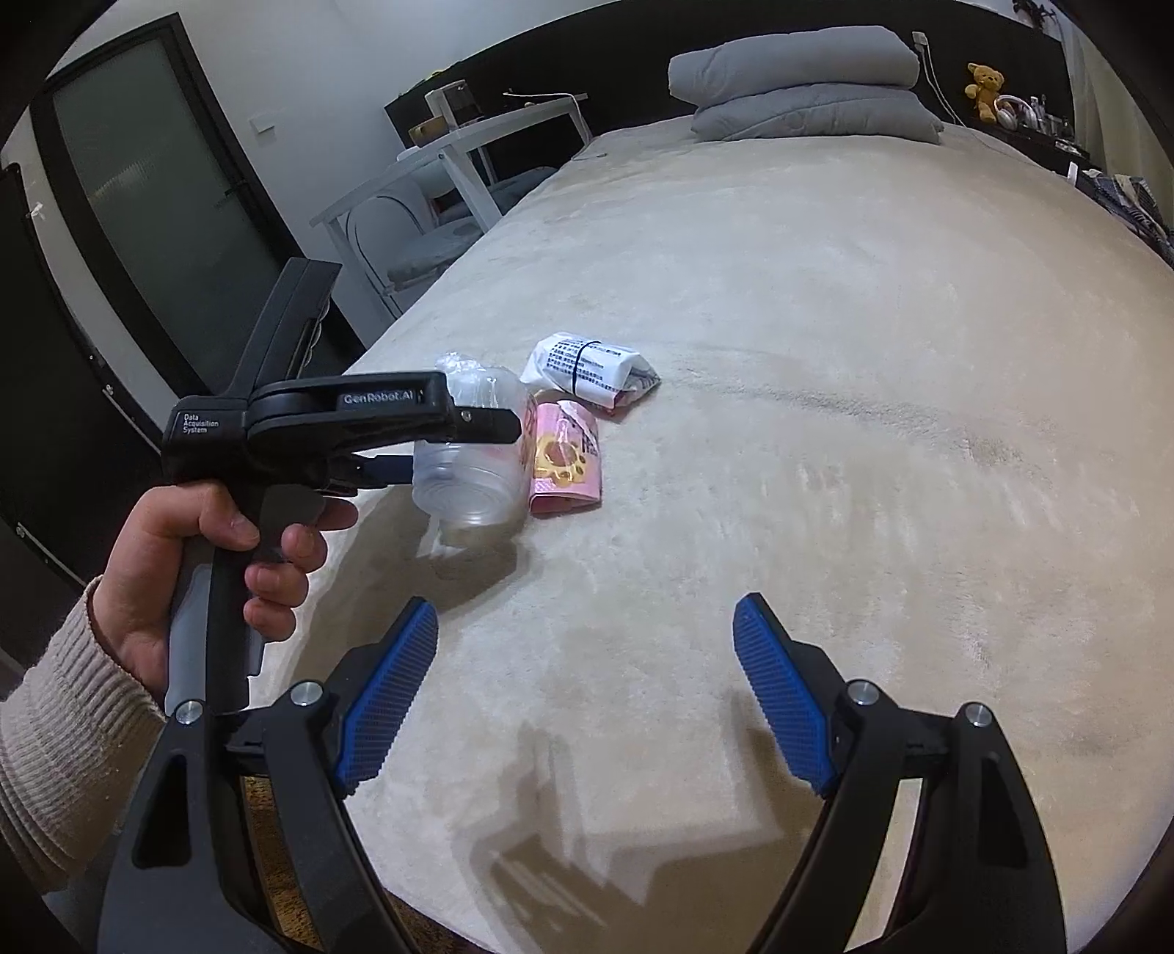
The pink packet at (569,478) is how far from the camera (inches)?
The pink packet at (569,478) sits 9.7 inches from the camera.
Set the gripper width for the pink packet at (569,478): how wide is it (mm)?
For the pink packet at (569,478), the width is 37 millimeters.
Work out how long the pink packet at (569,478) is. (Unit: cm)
The estimate for the length of the pink packet at (569,478) is 6.5 centimeters.
